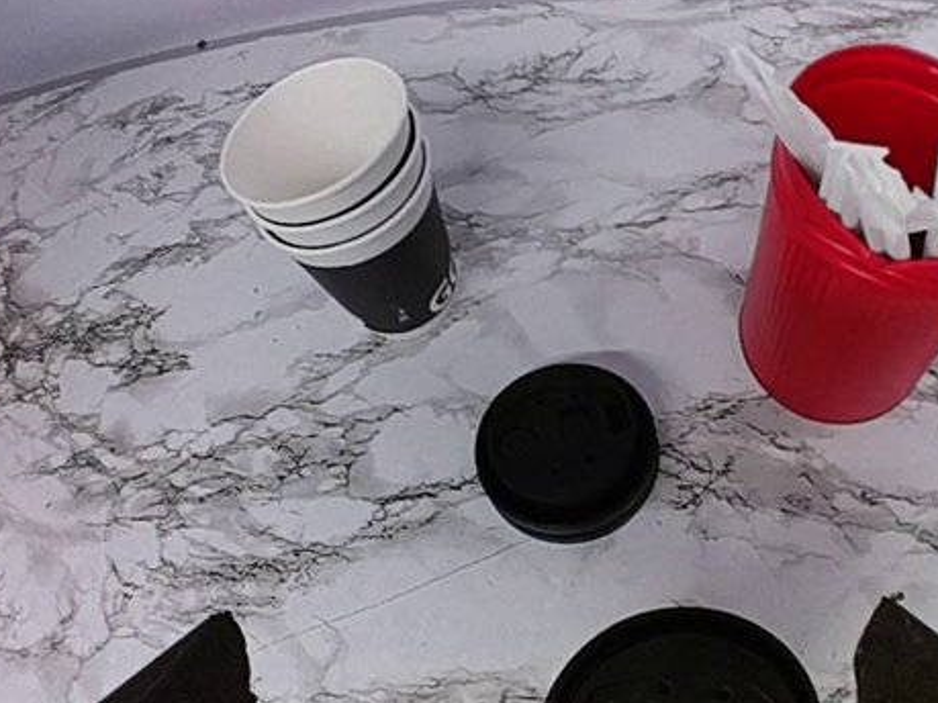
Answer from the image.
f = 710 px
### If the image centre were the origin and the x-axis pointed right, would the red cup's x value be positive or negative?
Positive

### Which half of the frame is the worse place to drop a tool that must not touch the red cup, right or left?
Right

